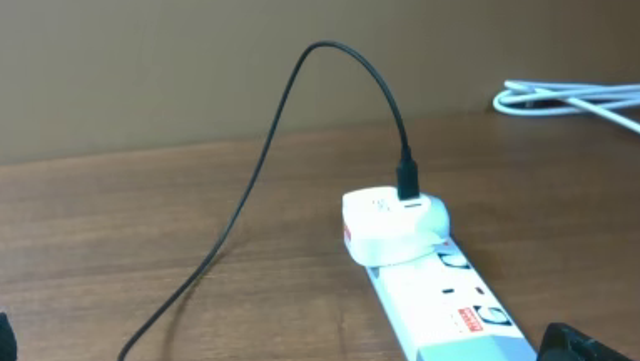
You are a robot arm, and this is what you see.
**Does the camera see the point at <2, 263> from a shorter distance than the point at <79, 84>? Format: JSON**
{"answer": true}

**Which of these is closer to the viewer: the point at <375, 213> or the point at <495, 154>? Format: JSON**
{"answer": "point at <375, 213>"}

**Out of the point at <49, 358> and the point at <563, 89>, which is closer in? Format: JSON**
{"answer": "point at <49, 358>"}

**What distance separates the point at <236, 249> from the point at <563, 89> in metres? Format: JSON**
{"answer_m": 0.429}

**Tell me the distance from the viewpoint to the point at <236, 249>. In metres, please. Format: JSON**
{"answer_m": 0.438}

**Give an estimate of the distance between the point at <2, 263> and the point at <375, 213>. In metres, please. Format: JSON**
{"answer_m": 0.310}

